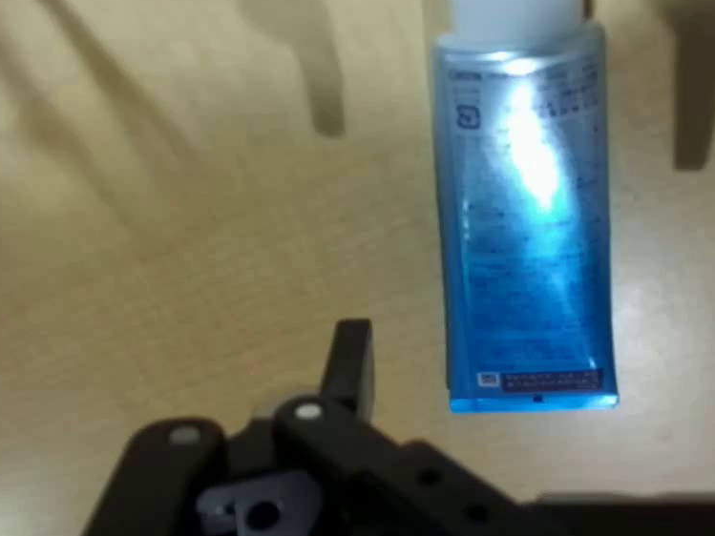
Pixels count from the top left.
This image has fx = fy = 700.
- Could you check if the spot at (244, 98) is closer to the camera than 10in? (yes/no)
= yes
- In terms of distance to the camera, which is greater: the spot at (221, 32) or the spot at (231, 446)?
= spot at (221, 32)
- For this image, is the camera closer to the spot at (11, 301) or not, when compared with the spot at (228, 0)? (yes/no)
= no
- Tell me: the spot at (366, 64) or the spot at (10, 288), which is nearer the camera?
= spot at (366, 64)
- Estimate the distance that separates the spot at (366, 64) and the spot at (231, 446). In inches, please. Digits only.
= 4.5
